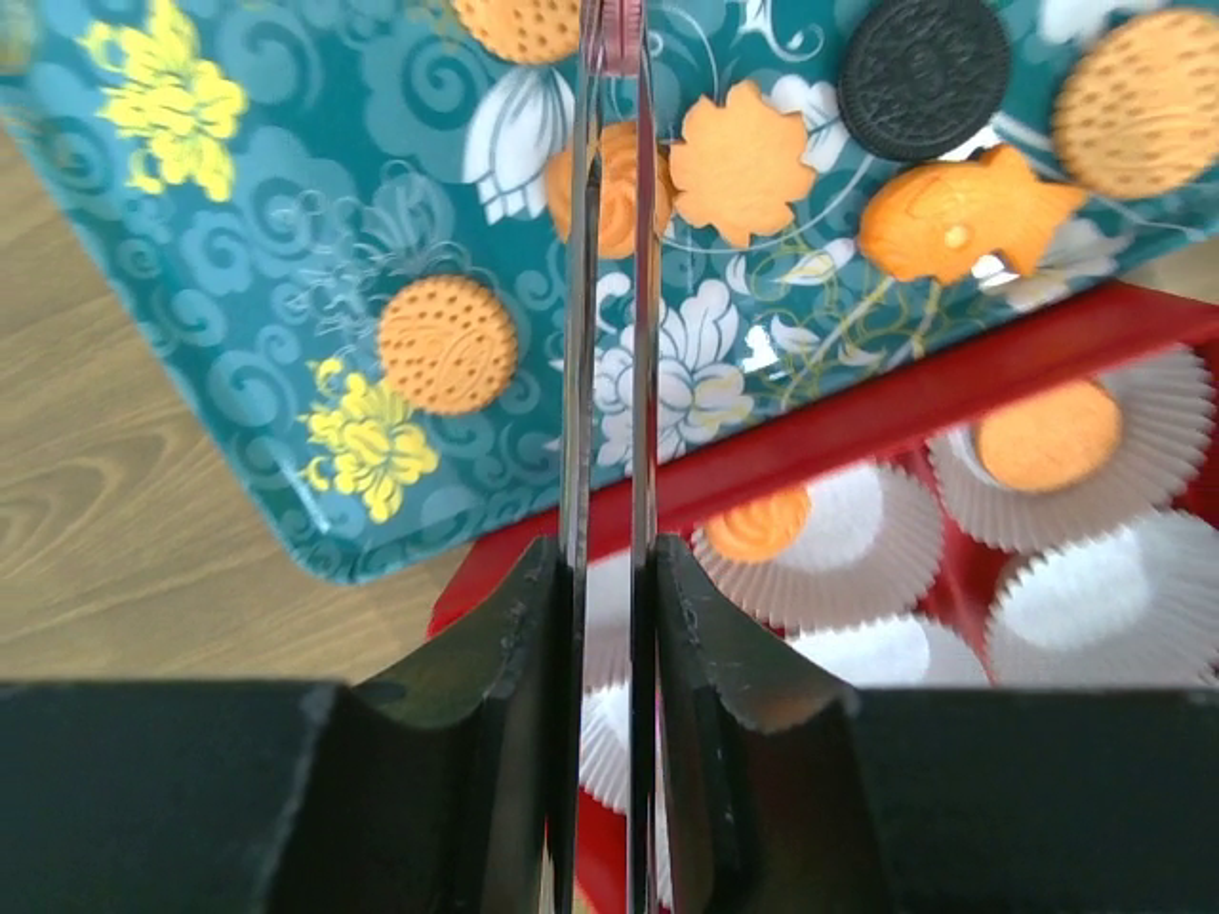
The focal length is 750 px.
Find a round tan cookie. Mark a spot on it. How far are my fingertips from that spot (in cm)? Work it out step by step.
Where the fingertips would meet: pixel (606, 551), depth ≈ 14.9 cm
Round tan cookie: pixel (446, 334), depth ≈ 25.1 cm
Ahead = object depth - fingertip depth = 25.1 - 14.9 = 10.2 cm
Right of the fingertips ≈ -5.5 cm
Down from the fingertips ≈ -6.1 cm
Total distance = √(ahead² + right² + down²) = √(10.2² + (-5.5)² + (-6.1)²) = 13.1 cm
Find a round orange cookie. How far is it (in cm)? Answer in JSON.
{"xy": [1042, 442], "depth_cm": 24.2}
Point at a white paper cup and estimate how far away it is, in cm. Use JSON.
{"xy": [1162, 391], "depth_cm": 22.5}
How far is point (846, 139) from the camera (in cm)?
22.5
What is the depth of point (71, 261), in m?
0.277
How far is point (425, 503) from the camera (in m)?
0.289
